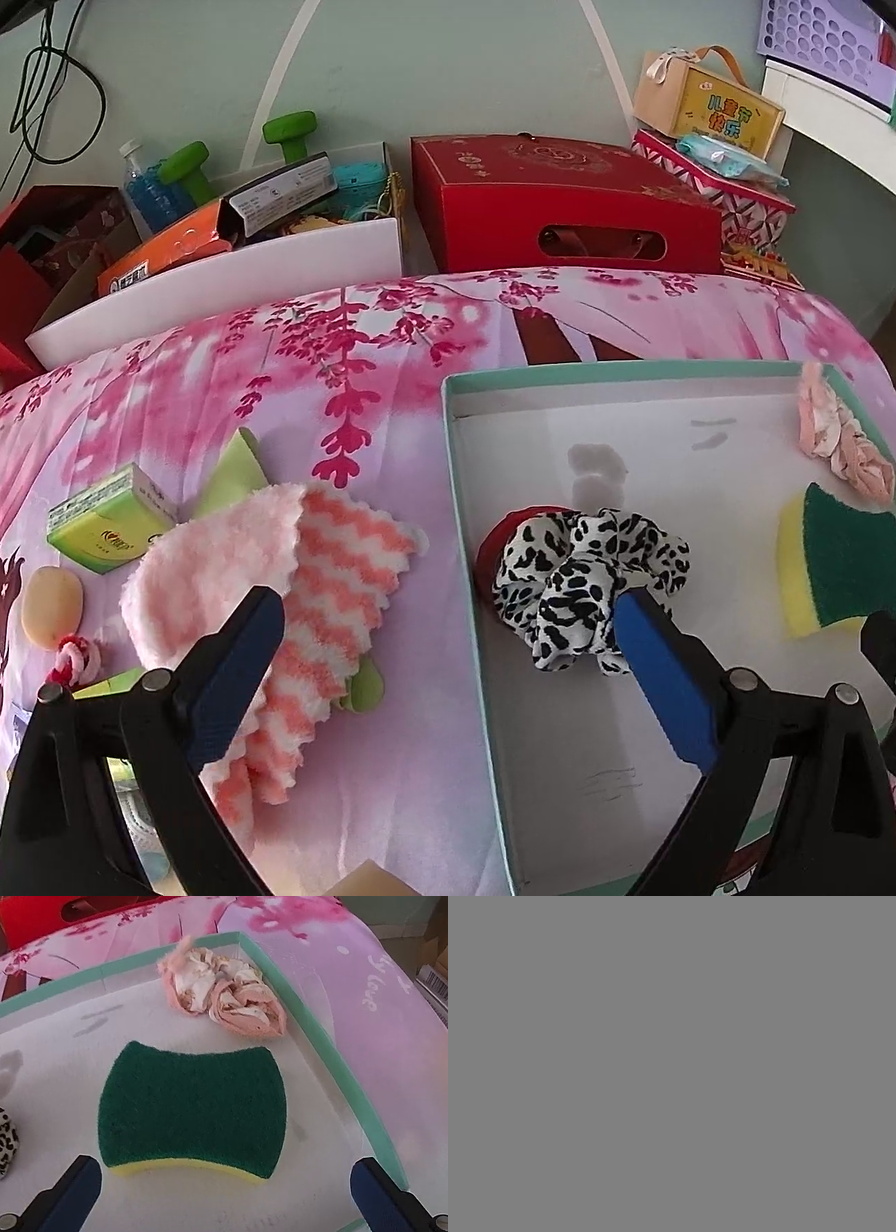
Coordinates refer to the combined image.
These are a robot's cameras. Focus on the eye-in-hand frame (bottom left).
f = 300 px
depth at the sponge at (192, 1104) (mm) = 154
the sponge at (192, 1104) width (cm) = 6.1
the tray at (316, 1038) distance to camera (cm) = 19.0
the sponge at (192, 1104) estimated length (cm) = 9.9
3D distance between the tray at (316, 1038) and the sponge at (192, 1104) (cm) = 9.3
